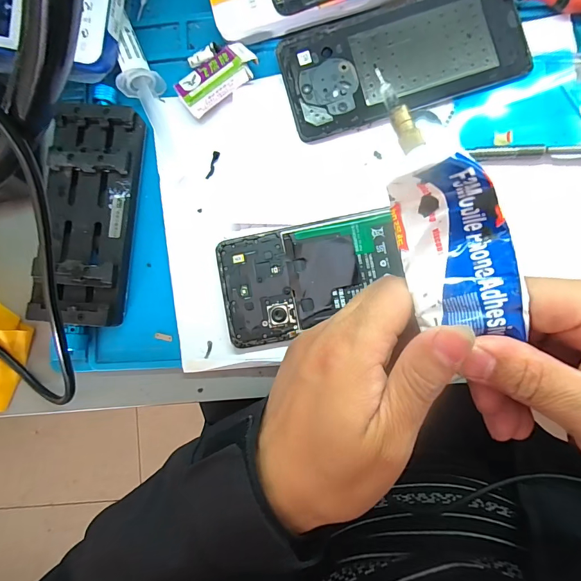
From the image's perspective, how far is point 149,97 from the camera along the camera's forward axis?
0.265 metres

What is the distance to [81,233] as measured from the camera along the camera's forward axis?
0.256 metres

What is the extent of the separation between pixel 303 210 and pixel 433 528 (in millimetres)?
256

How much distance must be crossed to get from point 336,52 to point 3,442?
1273 millimetres

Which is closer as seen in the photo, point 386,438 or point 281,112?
point 386,438

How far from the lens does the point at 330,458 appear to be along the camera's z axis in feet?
0.494

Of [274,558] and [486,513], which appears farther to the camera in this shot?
[486,513]

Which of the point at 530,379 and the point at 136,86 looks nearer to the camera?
the point at 530,379

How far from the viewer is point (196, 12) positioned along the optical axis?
0.933 feet

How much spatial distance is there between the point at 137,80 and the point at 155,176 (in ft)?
0.220

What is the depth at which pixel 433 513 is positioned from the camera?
11.23 inches

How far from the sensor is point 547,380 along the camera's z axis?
14.1 cm

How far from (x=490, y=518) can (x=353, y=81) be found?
1.120 ft

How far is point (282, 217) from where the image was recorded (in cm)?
26.0

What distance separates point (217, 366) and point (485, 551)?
222 millimetres

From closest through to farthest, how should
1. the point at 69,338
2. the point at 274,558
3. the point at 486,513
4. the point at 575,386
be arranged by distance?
the point at 575,386 → the point at 274,558 → the point at 69,338 → the point at 486,513

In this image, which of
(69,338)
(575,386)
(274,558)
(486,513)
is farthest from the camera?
(486,513)

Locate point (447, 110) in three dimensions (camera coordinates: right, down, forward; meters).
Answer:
(0.108, -0.124, 0.256)

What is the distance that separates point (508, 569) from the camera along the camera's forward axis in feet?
0.774

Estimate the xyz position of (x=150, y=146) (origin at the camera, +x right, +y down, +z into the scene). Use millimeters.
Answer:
(-102, -104, 269)

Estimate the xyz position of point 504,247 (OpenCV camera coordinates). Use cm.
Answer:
(9.0, -1.8, 15.5)

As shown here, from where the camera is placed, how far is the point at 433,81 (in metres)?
0.256

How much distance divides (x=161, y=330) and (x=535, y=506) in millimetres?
312
